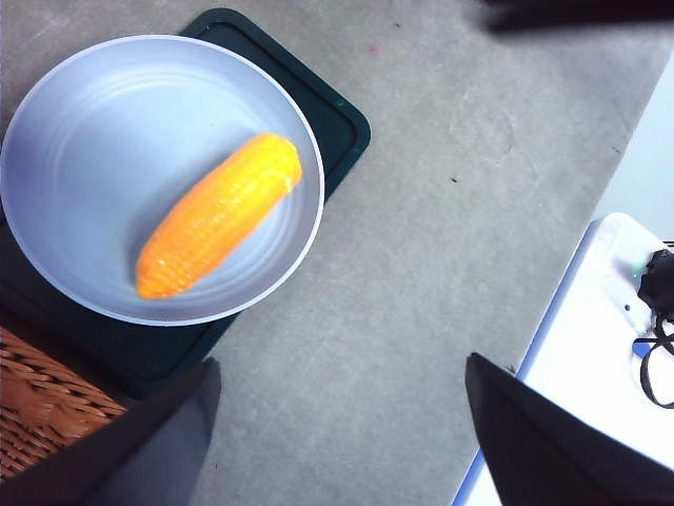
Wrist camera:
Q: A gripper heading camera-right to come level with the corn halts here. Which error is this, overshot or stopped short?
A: overshot
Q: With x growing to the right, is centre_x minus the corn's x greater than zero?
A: yes
